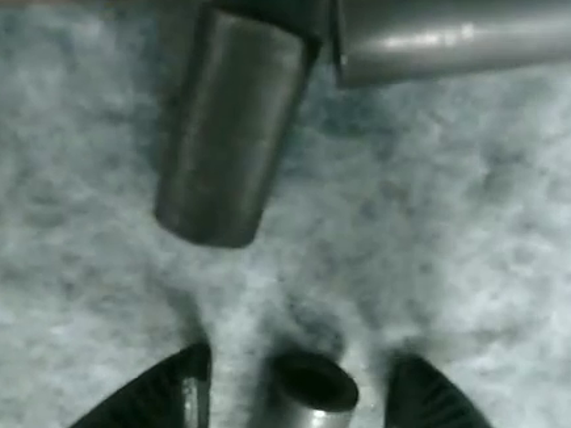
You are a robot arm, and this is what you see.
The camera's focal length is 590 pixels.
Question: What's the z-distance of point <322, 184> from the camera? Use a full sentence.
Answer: Seen from the camera, point <322, 184> lies at a depth of 0.121 m.

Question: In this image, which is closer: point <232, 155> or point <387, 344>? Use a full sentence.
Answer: Looking at point <232, 155> and point <387, 344>, the camera sits closer to point <232, 155>.

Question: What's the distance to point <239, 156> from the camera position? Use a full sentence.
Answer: The distance between the lens and point <239, 156> is 0.102 m.

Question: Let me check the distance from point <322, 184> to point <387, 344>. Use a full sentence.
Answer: distance from point <322, 184> to point <387, 344> is roughly 0.042 m

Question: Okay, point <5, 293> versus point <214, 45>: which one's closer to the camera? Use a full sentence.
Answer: Comparing point <5, 293> and point <214, 45>, the smaller distance from the camera belongs to point <214, 45>.

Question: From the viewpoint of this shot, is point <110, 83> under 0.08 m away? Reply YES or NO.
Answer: NO

